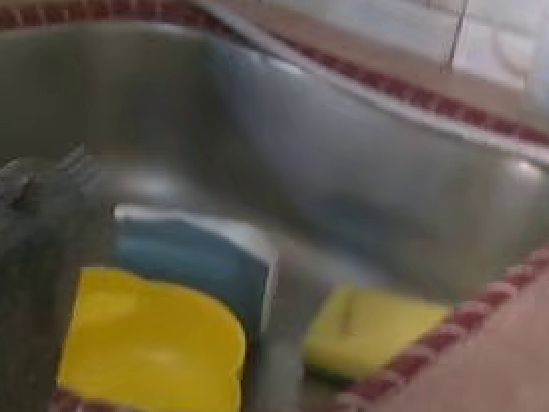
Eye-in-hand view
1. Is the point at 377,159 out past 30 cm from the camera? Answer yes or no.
yes
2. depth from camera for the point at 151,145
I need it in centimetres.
around 63.6 cm
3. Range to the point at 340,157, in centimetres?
around 54.0 cm
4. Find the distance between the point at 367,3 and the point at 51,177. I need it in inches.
around 21.1 in
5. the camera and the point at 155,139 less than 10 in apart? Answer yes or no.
no
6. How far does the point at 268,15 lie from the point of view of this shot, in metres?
around 0.630 m
